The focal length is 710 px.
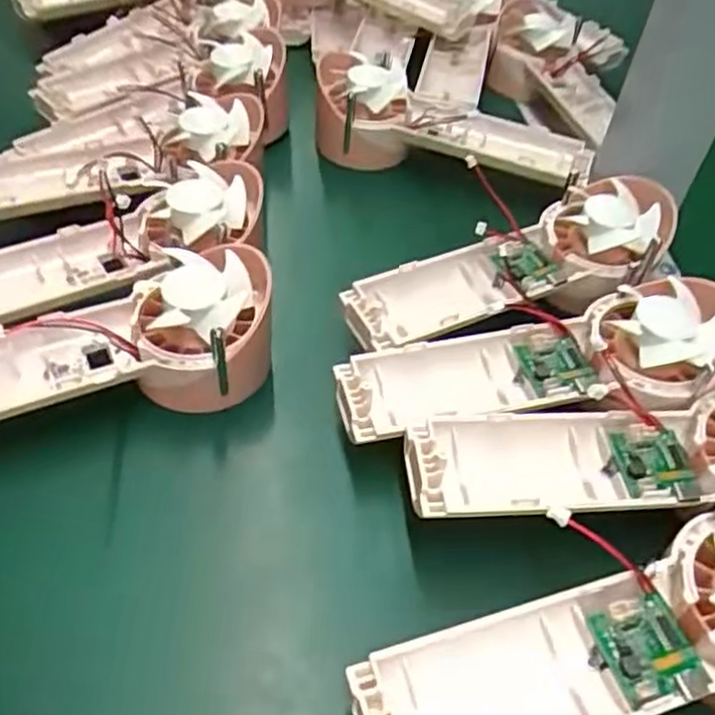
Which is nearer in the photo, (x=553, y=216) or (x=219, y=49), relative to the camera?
(x=553, y=216)

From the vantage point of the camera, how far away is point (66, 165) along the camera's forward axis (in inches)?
15.12

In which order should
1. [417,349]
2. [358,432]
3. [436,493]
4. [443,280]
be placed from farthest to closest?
[443,280], [417,349], [358,432], [436,493]

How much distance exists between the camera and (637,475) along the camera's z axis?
26.6cm

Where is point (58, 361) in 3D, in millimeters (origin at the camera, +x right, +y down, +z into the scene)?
(-126, 1, 299)

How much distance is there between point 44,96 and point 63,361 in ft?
0.675

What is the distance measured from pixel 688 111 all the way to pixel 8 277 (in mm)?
382

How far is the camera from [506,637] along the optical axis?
0.231m

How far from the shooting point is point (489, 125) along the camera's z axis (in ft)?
1.456

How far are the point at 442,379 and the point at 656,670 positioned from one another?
0.454 ft

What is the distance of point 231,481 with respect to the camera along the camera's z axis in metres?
0.311

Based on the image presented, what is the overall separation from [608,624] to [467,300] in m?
0.175

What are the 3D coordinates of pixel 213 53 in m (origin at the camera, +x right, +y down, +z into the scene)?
(-0.088, -0.186, 0.433)

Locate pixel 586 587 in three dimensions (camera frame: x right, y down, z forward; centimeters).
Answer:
(7.8, 7.8, 24.0)

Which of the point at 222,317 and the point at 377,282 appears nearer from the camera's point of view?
the point at 222,317

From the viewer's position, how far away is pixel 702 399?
296mm

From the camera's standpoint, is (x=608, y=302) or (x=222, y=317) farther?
(x=608, y=302)

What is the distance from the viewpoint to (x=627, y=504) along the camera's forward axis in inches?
10.27

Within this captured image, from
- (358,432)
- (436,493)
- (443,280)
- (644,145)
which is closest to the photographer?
(436,493)

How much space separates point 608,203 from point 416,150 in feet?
0.428

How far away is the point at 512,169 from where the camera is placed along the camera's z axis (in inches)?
16.69

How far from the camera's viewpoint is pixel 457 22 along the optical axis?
20.65 inches

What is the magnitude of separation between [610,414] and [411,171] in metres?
0.224
